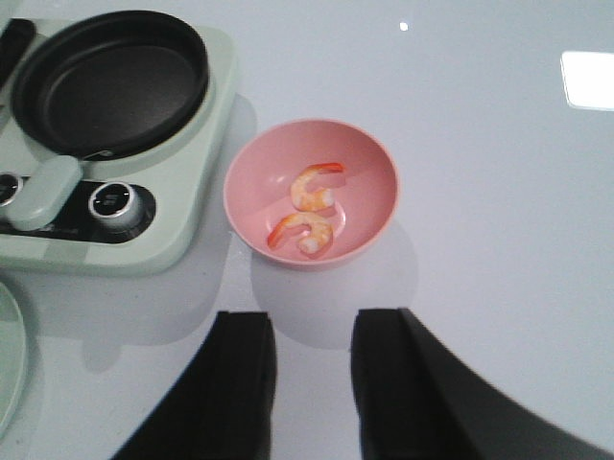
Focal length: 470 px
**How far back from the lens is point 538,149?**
43.9cm

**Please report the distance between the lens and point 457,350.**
34.7cm

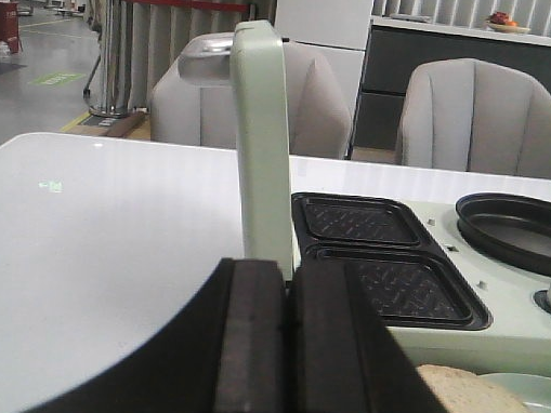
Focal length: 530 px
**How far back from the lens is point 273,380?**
7.9cm

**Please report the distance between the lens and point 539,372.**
39.7cm

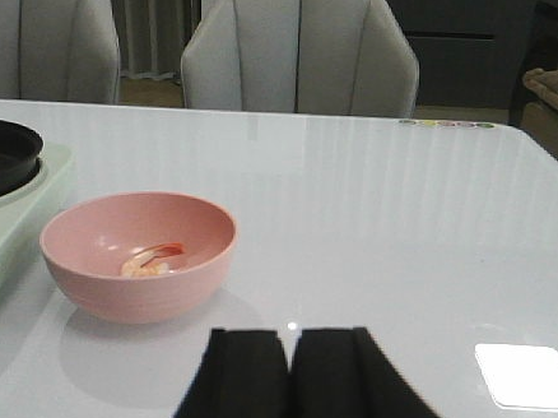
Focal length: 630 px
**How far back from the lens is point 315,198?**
64.8cm

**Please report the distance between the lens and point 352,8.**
128.6cm

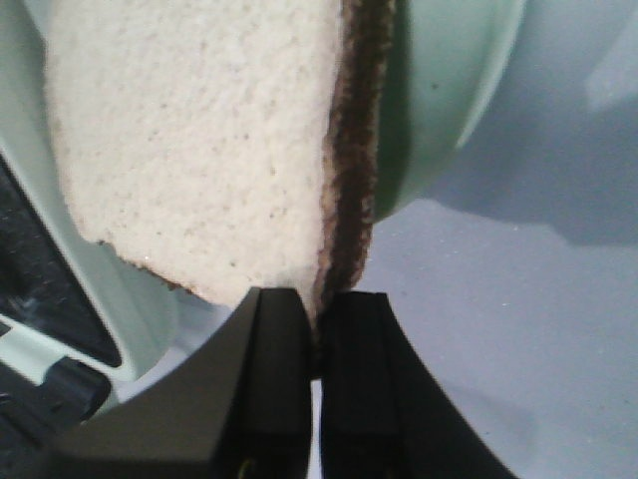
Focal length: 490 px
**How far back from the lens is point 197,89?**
13.6cm

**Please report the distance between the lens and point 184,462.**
5.9cm

